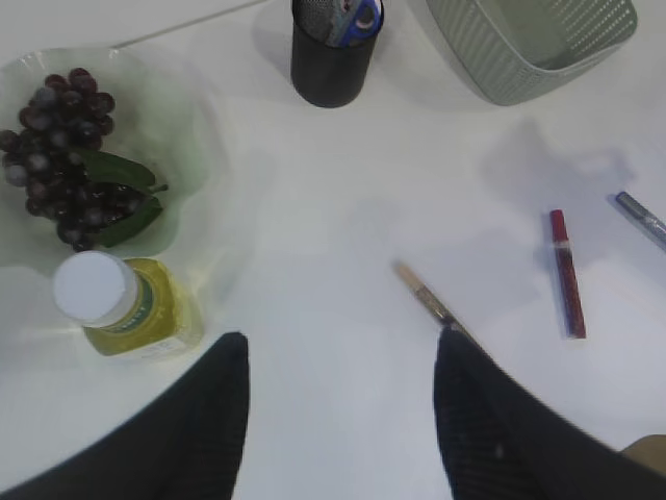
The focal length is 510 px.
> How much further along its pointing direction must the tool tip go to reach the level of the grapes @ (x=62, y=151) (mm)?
331 mm.
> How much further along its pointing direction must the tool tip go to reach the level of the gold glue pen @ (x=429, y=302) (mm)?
337 mm.
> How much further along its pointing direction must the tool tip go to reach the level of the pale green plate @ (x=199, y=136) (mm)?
378 mm.
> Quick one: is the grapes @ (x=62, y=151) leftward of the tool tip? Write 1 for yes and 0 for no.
1
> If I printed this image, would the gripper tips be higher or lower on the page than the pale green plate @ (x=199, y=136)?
Lower.
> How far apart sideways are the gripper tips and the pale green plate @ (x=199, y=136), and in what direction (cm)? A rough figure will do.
Left by 13 cm.
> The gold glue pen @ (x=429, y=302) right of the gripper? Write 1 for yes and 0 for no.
1
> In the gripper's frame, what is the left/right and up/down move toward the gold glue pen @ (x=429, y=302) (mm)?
Right by 88 mm / down by 168 mm.
